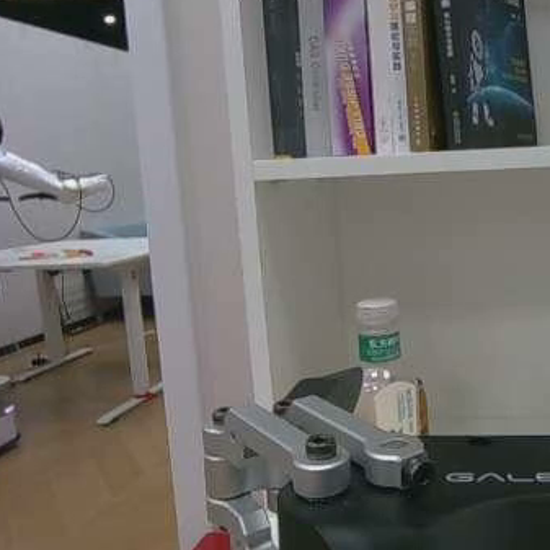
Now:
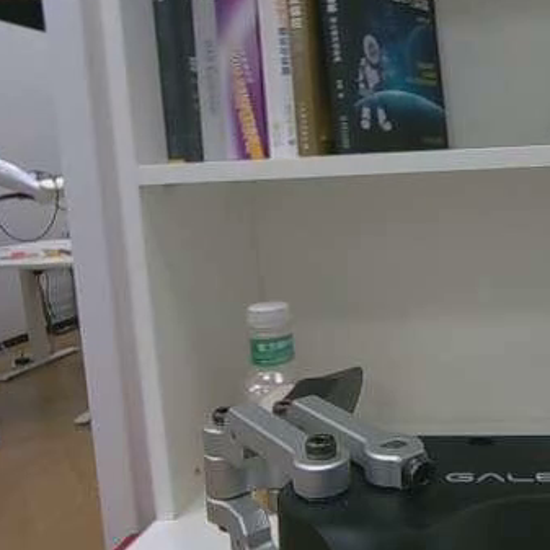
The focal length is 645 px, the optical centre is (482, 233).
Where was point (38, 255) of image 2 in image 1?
[57, 255]
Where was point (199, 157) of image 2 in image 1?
[303, 153]
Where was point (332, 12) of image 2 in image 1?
[445, 7]
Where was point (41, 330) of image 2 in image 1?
[57, 330]
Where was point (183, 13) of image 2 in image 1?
[292, 8]
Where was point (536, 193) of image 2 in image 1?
out of view
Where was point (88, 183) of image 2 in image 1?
[168, 180]
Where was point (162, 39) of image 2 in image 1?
[270, 35]
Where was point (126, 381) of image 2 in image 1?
[202, 379]
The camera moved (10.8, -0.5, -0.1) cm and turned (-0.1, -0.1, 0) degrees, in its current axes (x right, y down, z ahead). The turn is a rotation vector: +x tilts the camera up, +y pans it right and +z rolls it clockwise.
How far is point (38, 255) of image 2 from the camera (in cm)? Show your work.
Match in image 1: (57, 255)
Lens distortion: too large to triangulate
Depth by eye ~ 321.4 cm
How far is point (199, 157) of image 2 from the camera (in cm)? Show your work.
Match in image 1: (303, 153)
Lens distortion: small
Corrected for the turn = (303, 153) rotated by (0.1, 0.1, 0) degrees = (304, 152)
Shift in x = 304 - 199 = 105 px
Pixels from centre = 304 - 482 = -178 px
Depth = (focal length * move right - pixels from centre * move ahead) / shift = (645 * 10.8 - (-178) * (-0.1)) / 105 = (6966 - 17.8) / 105 = 6948.2 / 105 = 66.2 cm
